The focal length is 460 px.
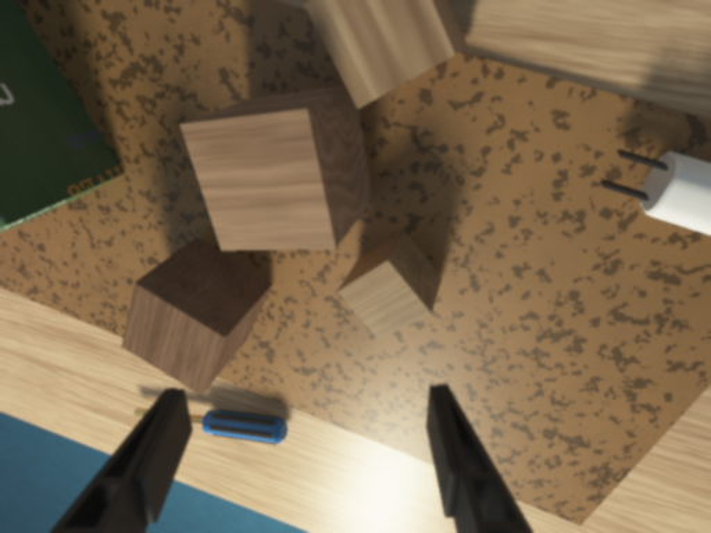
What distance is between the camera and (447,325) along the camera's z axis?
0.837ft

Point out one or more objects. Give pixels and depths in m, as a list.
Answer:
- screwdriver (239, 425): 0.336 m
- charger (672, 189): 0.166 m
- cube (392, 286): 0.214 m
- block (282, 170): 0.177 m

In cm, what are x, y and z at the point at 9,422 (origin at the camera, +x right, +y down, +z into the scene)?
(-166.5, 75.1, 223.4)

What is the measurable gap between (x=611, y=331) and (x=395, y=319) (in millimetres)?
107

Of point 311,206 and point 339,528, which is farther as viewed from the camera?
point 339,528

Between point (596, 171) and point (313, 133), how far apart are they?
0.120m

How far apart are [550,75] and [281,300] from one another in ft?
0.606

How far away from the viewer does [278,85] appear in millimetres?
218

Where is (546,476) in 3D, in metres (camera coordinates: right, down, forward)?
(0.118, 0.130, 0.287)

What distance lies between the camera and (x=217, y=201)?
193 mm

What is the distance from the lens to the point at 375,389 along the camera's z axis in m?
0.295

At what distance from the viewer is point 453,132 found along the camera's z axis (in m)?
0.205

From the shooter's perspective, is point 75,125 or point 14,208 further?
point 75,125

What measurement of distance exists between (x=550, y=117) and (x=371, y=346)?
0.516 ft

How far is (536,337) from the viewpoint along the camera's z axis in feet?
0.794

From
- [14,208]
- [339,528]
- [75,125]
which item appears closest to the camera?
[14,208]

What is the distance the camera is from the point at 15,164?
0.219 meters

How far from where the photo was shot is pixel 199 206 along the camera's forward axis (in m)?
0.267
